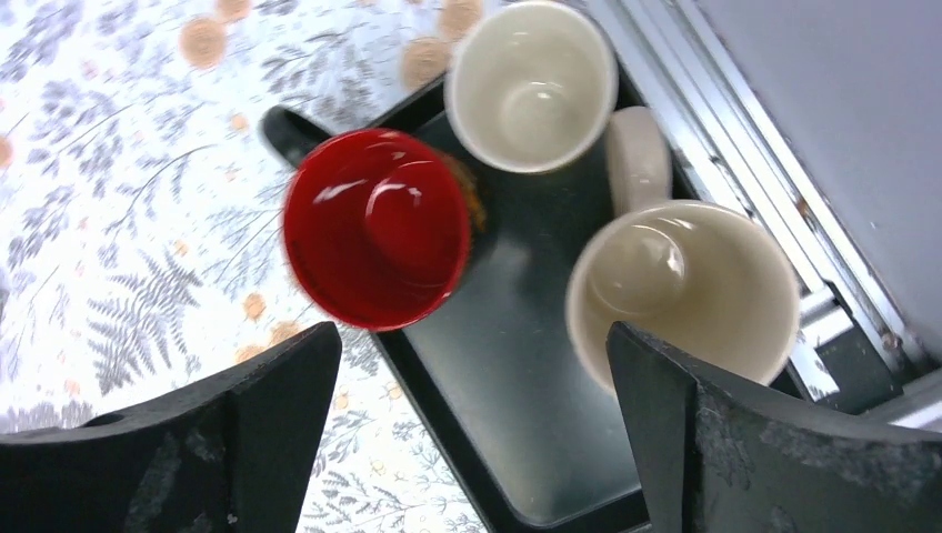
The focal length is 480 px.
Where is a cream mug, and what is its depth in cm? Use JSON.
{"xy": [684, 272], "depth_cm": 31.5}
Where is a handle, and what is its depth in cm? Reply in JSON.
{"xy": [292, 133], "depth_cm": 26.3}
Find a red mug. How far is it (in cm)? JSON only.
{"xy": [378, 228], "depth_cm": 35.3}
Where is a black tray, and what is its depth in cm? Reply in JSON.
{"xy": [518, 413], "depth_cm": 36.7}
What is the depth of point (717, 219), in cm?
20.1
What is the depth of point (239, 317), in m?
0.40
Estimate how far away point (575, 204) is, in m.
0.34
